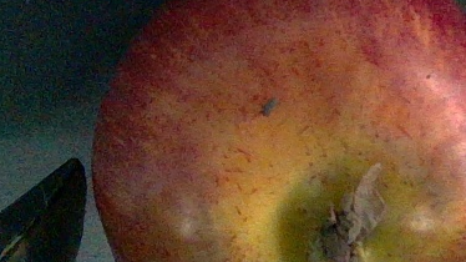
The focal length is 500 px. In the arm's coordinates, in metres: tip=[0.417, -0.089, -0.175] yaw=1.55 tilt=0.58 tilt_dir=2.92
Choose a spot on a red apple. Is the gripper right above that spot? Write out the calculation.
Red apple: pixel (310, 140)
Where the gripper would land: (287, 180)
Error right in the picture ~ -0.005 m (measured parallel to the ground, though from here the point appears right of the landing spot)
Error up in the picture ~ 0.012 m
Picture right, in the arm's axes = (cos(yaw), sin(yaw)) = (cos(1.55), sin(1.55)) = (0.021, 1.000)
Picture up, in the arm's axes = (-sin(yaw), cos(yaw)) = (-1.000, 0.021)
Move = error right * picture right + error up * picture up = -0.005 * (0.021, 1.000) + 0.012 * (-1.000, 0.021) = (-0.012, -0.005) m
Goal = tip + move = (0.417, -0.089) + (-0.012, -0.005) = (0.405, -0.094) m
Distance to move = sqrt((-0.012)**2 + (-0.005)**2) = 0.013 m
Lined up (within 0.02 m)? 0.013 < 0.02, so yes
